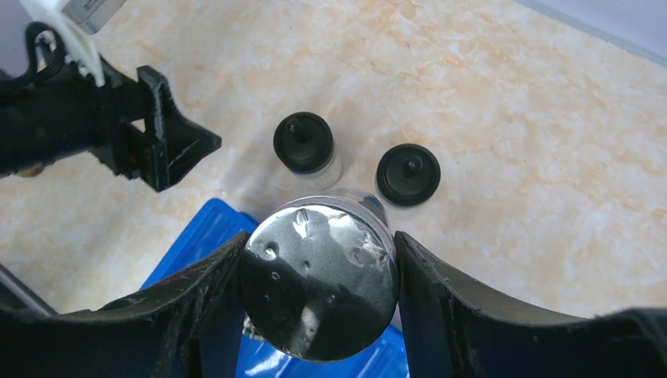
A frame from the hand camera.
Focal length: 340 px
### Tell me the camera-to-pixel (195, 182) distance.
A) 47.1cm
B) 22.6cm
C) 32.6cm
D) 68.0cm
A

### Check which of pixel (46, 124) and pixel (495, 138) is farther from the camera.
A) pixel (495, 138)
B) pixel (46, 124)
A

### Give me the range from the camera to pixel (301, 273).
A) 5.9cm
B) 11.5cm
B

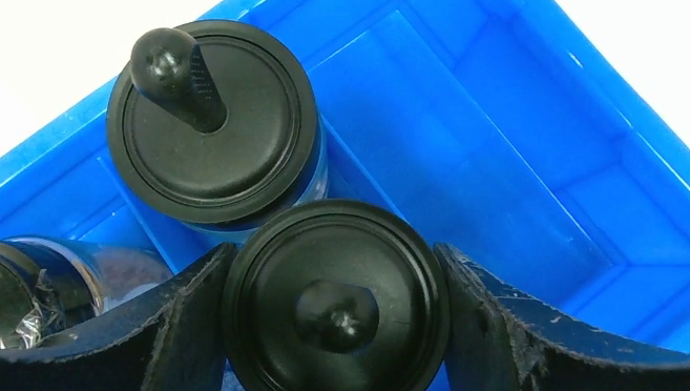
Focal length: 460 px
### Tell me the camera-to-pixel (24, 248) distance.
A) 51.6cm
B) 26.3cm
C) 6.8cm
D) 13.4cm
D

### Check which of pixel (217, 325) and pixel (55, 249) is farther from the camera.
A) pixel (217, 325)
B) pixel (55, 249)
B

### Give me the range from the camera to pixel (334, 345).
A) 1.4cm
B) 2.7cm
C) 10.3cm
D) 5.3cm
C

